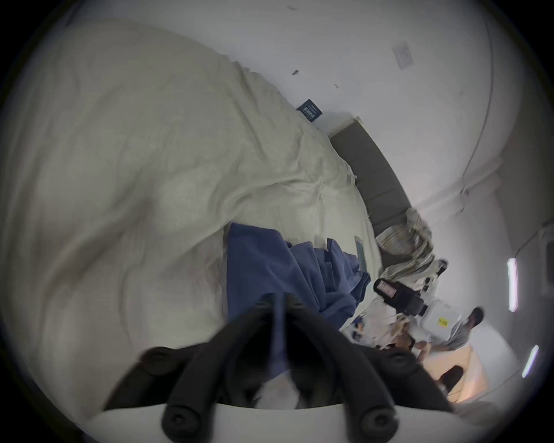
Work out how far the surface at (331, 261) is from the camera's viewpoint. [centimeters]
31 cm
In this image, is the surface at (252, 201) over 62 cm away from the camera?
nope
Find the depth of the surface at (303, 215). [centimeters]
36 cm
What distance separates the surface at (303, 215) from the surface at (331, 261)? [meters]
0.12 m
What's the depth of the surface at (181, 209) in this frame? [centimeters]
16 cm
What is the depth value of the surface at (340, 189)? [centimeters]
66 cm
